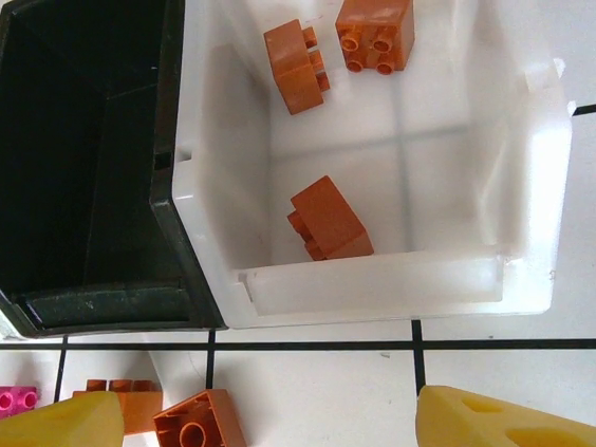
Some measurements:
**Question:** Determine whether the orange lego seen at column 298, row 71 is narrower than 0.01m.
**Answer:** No.

**Question:** Which of the orange lego seen at column 298, row 71 or the orange brick seen at column 332, row 231 is the shorter distance from the camera?
**Answer:** The orange brick.

